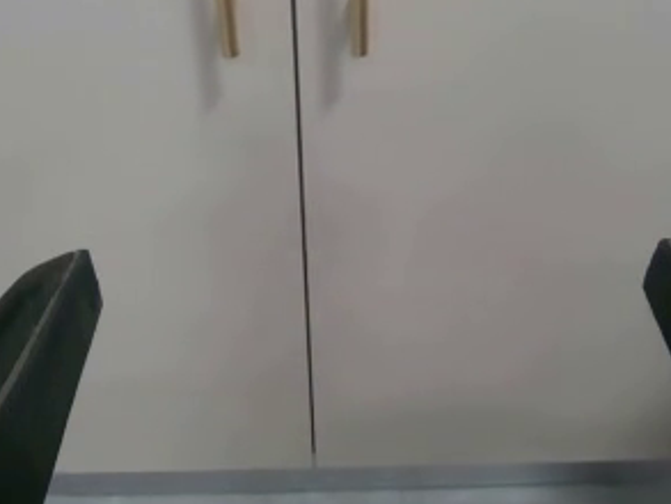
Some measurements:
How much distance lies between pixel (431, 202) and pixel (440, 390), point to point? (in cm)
Around 20.7 cm
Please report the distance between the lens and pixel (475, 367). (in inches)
Around 26.4 in
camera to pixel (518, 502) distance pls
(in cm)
Around 83.3 cm
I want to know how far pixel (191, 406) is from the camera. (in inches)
Around 27.2 in
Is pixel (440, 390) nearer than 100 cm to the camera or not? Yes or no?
Yes
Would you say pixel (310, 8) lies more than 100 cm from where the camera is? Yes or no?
No
